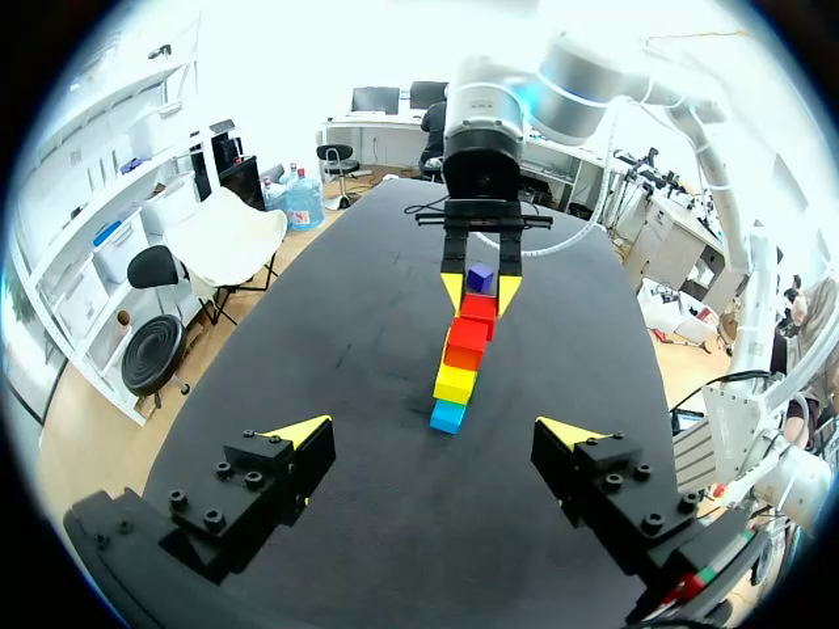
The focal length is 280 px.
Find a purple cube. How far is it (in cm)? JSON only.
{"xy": [479, 278], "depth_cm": 42.3}
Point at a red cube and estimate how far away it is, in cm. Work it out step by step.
Position in the image: (479, 308)
Edges: (460, 313), (495, 319)
Span in the image = sqrt((495 - 460)^2 + (319 - 313)^2) = 36 px
True span: about 3.1 cm
Depth = focal length * true span / span in the image = 280 * 3.1 / 36 = 24.1 cm
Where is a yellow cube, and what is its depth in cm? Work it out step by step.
Position in the image: (455, 383)
Edges: (437, 379), (472, 389)
Span in the image = sqrt((472 - 437)^2 + (389 - 379)^2) = 36 px
True span: about 3.1 cm
Depth = focal length * true span / span in the image = 280 * 3.1 / 36 = 24.1 cm
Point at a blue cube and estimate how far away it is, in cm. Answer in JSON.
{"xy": [447, 416], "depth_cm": 26.4}
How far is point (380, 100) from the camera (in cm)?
235.9
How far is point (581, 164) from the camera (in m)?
2.090
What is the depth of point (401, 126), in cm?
204.4
